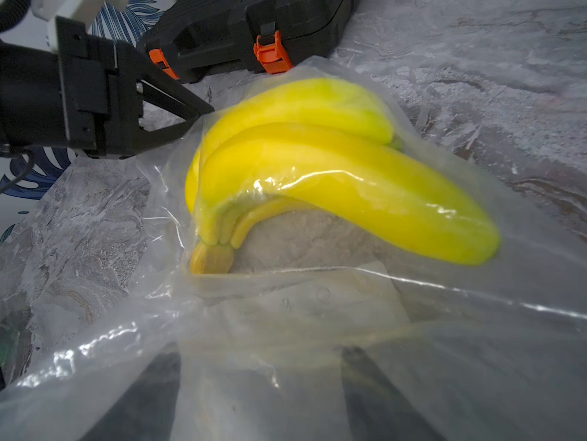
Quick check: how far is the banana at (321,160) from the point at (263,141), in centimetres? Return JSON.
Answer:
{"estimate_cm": 4}
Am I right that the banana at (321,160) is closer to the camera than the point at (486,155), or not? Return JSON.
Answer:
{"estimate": true}
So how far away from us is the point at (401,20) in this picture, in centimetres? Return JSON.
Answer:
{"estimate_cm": 31}
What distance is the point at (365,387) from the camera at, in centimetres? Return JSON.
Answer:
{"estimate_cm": 8}
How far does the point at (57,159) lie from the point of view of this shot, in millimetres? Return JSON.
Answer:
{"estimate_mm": 479}
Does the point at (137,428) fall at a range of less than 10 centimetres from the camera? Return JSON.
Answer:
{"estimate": true}
